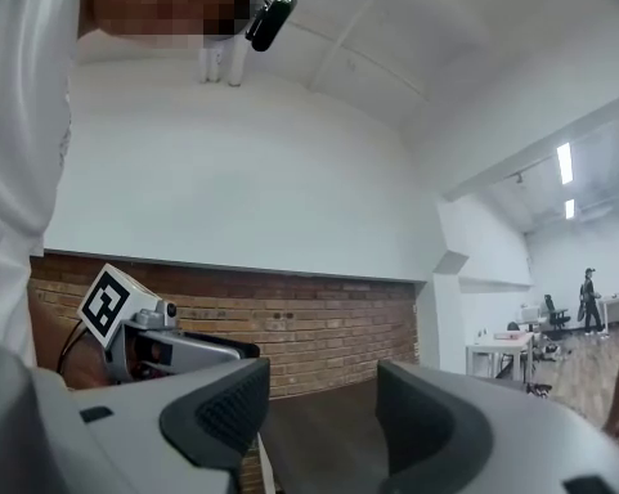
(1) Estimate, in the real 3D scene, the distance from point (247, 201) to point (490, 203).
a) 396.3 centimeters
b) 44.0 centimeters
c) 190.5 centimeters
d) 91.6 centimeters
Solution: a) 396.3 centimeters
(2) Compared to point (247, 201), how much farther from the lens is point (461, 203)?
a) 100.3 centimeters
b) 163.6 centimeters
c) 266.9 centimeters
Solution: a) 100.3 centimeters
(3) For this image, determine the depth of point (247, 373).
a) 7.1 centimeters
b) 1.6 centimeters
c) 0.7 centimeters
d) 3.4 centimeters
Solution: a) 7.1 centimeters
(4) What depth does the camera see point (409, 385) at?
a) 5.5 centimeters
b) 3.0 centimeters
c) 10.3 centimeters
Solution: a) 5.5 centimeters
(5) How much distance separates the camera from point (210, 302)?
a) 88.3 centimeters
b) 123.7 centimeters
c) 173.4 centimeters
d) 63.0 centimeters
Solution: a) 88.3 centimeters
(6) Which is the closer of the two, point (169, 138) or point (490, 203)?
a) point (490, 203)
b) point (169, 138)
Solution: b) point (169, 138)
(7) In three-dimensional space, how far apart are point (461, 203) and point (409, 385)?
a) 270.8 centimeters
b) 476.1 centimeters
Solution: a) 270.8 centimeters
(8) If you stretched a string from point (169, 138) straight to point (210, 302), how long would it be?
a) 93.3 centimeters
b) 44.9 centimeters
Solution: a) 93.3 centimeters
